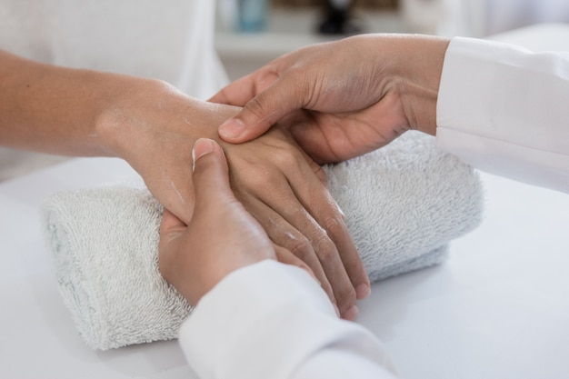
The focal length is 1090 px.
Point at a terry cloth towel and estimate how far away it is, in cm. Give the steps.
Pixel: (363, 186)
Edge pixels: (57, 277), (479, 190)
Size in the image = sqrt((479 - 57)^2 + (277 - 190)^2) = 431 px
Real size ≈ 25.0 cm
Distance = focal length * real size / size in the image = 1090 * 25.0 / 431 = 63.2 cm
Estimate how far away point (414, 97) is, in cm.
70.2
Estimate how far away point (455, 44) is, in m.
0.684
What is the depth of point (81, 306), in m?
0.606
